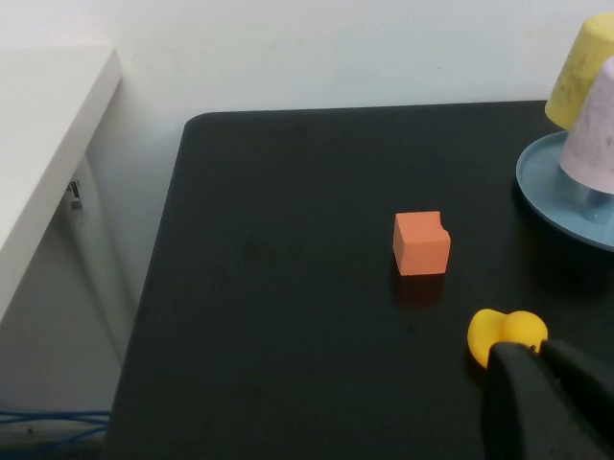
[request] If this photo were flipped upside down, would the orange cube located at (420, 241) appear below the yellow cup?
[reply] no
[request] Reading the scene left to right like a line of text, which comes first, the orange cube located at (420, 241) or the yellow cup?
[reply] the orange cube
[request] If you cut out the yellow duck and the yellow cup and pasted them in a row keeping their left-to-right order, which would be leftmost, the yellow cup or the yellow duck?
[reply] the yellow duck
